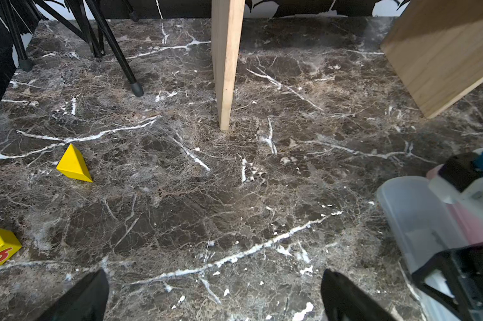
How far should the hand move laterally to line up with the yellow triangular block? -> left by 7.9 inches
How far ahead, along the approach direction, is the yellow triangular block from the gripper fingers? -> 7.9 inches
